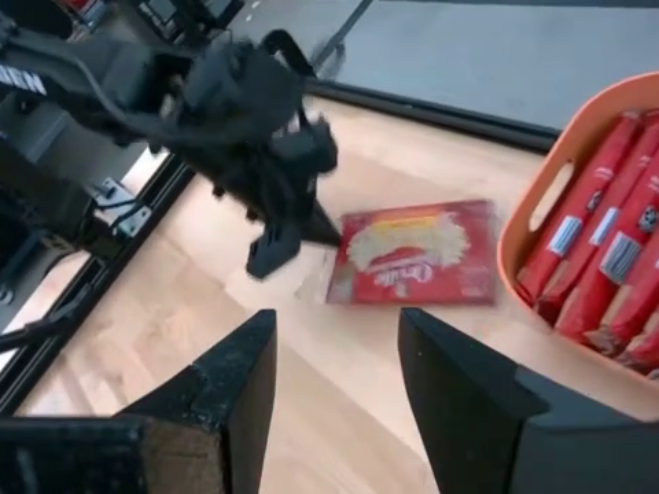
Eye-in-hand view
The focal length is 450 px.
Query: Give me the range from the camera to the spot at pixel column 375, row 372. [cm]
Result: ~42.0 cm
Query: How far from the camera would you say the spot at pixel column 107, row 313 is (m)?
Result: ~0.639 m
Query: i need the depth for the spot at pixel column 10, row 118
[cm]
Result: ~263.5 cm
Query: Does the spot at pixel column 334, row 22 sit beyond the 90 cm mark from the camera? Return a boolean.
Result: true
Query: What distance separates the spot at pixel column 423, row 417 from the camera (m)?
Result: ~0.092 m
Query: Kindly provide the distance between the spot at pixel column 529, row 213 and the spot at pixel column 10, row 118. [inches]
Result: ~128.5 in
